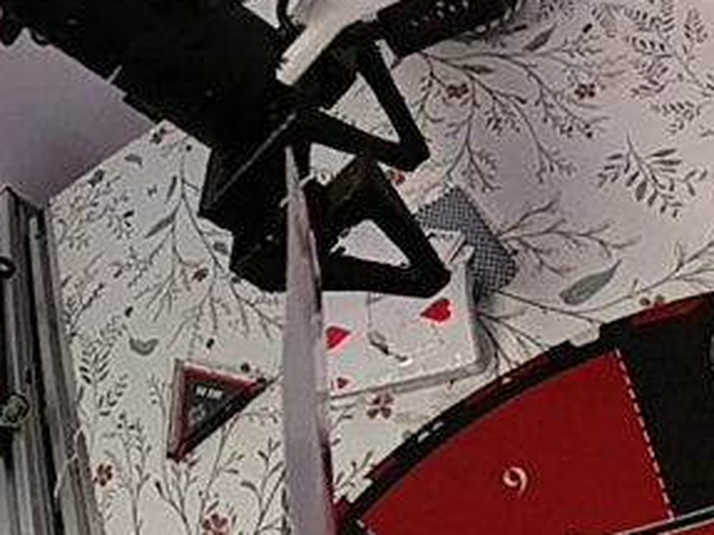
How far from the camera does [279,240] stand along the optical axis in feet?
1.02

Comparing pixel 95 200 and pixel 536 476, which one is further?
pixel 95 200

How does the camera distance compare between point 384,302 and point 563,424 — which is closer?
point 563,424

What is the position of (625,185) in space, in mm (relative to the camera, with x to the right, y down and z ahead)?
(142, -42, 433)

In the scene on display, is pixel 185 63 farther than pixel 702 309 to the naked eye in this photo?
No

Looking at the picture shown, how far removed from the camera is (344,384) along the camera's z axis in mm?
420

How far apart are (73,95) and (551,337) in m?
0.51

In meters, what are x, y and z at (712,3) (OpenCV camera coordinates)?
(0.228, -0.165, 0.491)

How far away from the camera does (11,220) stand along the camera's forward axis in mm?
709

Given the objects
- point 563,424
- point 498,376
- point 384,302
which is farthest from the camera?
point 384,302

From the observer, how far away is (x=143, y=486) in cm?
44.6

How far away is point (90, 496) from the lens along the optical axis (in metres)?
0.46

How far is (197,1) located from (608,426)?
0.24m

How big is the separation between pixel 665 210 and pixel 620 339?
8.0cm

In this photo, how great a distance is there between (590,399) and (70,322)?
0.37m

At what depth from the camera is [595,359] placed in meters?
0.38

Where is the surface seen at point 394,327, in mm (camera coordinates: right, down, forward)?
(18, 29, 418)

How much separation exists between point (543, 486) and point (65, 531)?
0.27 m

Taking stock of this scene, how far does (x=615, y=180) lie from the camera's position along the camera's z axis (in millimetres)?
440

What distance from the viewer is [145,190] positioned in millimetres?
637

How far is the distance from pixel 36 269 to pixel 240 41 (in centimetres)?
39.7

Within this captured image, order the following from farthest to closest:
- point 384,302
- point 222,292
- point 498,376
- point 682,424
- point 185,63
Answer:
point 222,292
point 384,302
point 498,376
point 682,424
point 185,63

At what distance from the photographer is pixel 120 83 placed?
31.3 centimetres
